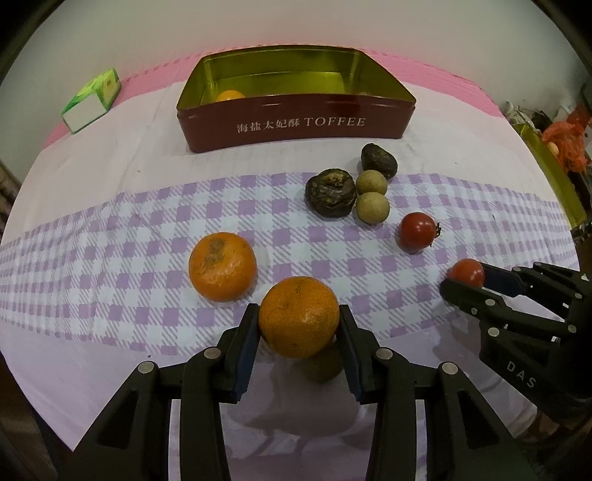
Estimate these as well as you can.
If your eyes travel up the frame, which of the dark fruit at (329, 192) or the orange at (299, 313) is the final one they meet?
Options: the dark fruit | the orange
the dark fruit
Stretching a string straight from the camera to each, which of the orange at (299, 313) or the dark fruit at (329, 192) needs less string?
Options: the dark fruit | the orange
the orange
